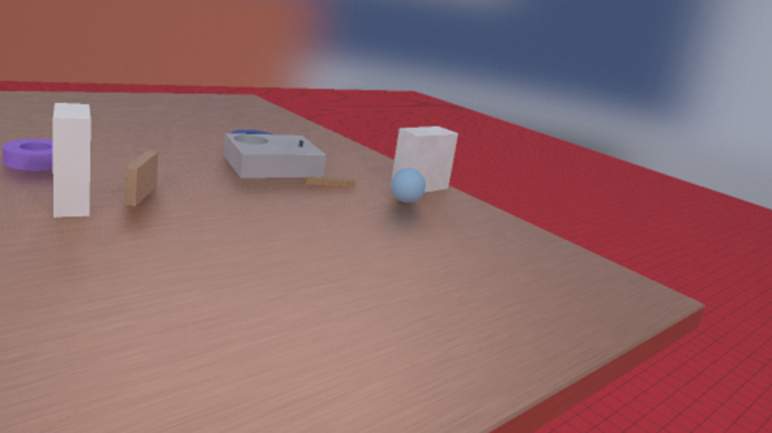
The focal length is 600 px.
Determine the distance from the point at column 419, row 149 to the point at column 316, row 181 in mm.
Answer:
~143 millimeters.
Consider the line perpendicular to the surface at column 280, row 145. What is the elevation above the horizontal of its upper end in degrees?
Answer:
~90 degrees.
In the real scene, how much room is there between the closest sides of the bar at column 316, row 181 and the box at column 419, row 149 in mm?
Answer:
~53 millimeters.
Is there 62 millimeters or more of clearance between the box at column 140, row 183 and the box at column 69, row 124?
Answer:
No.
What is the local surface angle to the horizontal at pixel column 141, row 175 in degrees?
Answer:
~90 degrees.
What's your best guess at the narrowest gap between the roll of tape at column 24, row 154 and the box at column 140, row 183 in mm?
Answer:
~107 millimeters.
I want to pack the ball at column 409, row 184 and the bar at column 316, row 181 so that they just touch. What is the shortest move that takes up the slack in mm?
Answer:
~53 millimeters.
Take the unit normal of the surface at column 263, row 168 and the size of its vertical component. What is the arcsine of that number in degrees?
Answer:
~0 degrees.
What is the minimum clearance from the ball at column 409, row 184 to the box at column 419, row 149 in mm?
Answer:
~6 millimeters.
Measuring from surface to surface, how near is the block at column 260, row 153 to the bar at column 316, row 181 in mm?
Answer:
~19 millimeters.
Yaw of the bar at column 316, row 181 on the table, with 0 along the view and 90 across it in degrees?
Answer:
~74 degrees.
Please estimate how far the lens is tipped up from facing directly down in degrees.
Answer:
~69 degrees.
